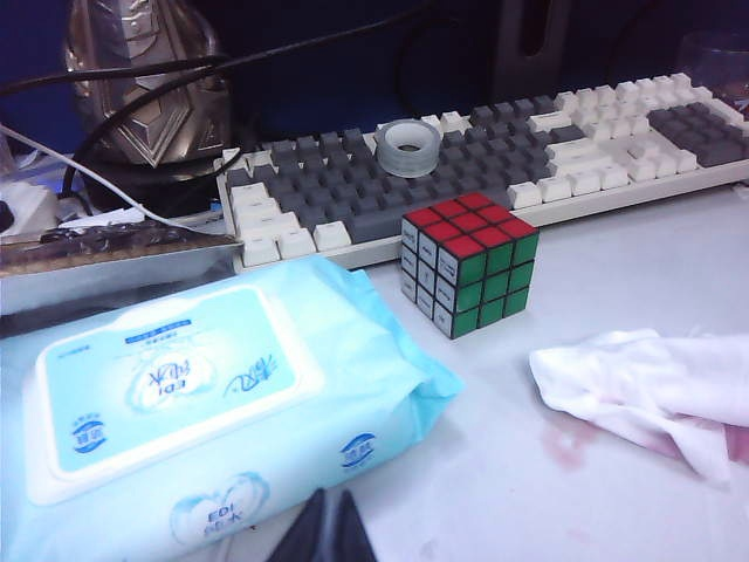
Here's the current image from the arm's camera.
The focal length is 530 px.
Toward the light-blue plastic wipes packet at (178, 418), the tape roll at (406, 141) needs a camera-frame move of 94mm left, 160mm down and 211mm back.
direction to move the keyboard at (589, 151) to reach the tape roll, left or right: left
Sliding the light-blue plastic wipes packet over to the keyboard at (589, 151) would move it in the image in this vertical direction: up.
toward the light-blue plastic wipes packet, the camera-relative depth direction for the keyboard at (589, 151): closer
